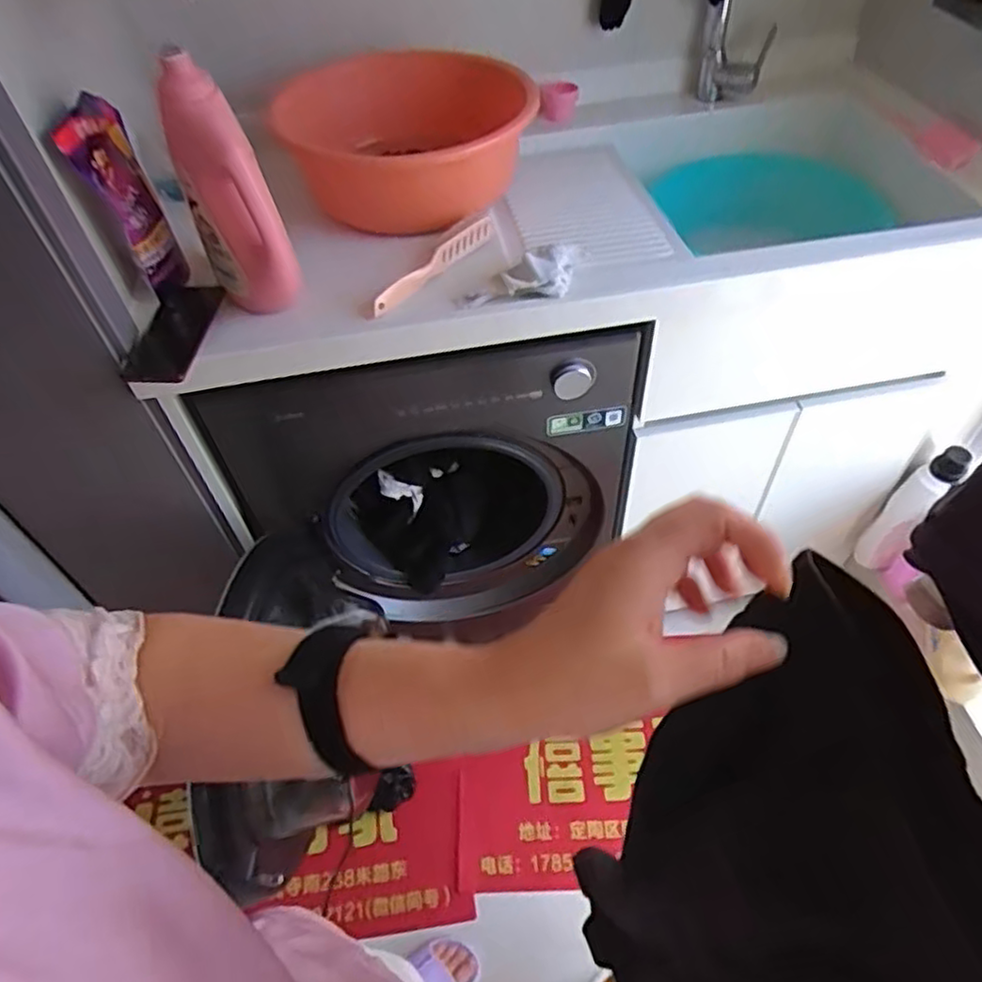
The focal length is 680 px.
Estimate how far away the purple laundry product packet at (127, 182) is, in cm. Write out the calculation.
Opposite edges: (72, 107), (188, 279)
True size ~ 23.4 cm
Size in the image = sqrt((188 - 72)**2 + (279 - 107)**2) = 207 px
Distance from the camera = focal length * true size / size in the image = 680 * 23.4 / 207 = 76.9 cm
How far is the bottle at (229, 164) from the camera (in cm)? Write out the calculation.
Opposite edges: (169, 47), (275, 313)
True size ~ 30.5 cm
Size in the image = sqrt((275 - 169)**2 + (313 - 47)**2) = 286 px
Distance from the camera = focal length * true size / size in the image = 680 * 30.5 / 286 = 72.5 cm
